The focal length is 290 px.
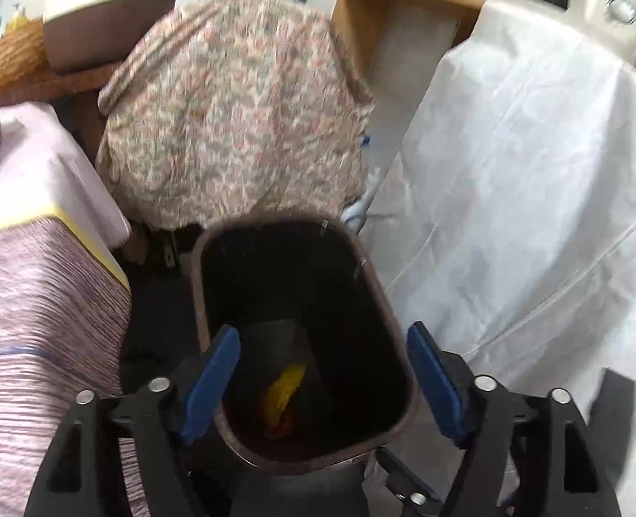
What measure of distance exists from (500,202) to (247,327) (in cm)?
48.3

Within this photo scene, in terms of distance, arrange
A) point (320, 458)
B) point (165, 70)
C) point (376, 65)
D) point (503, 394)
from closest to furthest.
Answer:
point (503, 394) < point (320, 458) < point (165, 70) < point (376, 65)

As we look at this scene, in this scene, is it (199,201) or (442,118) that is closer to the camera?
(442,118)

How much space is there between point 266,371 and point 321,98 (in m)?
0.523

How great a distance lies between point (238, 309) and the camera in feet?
1.548

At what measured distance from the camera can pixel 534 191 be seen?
0.706 feet

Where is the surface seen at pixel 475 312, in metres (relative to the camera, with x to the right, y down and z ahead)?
(0.191, 0.066, 0.304)

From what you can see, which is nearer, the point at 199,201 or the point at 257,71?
the point at 257,71

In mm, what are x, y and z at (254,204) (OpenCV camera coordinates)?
(-131, -111, 572)

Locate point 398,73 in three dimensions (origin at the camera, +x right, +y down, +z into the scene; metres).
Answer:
(0.238, -0.551, 0.695)

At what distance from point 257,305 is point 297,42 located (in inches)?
18.33

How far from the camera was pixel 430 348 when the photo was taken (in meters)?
0.092

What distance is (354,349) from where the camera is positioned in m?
0.384

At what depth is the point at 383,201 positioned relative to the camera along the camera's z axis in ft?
1.523

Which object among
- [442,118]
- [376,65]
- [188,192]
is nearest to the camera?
[442,118]

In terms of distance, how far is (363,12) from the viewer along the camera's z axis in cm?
64.3

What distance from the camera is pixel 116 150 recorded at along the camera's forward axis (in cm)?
41.0

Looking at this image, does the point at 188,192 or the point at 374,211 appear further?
the point at 188,192

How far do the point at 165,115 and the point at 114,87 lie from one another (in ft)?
0.372

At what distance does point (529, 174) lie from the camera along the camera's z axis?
21.5 centimetres

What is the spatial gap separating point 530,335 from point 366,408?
0.780ft

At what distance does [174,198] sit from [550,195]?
63.0 cm

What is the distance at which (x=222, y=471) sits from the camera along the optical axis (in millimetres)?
519
